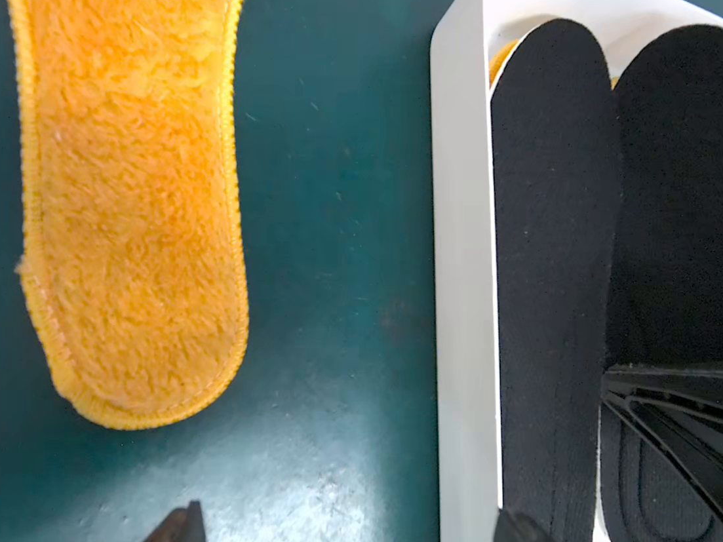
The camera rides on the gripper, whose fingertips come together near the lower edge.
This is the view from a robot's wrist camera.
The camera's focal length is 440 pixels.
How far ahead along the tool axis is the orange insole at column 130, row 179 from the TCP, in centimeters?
Approx. 6.2 cm
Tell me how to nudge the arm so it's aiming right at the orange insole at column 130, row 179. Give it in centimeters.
Left by 6.3 cm, up by 5.8 cm
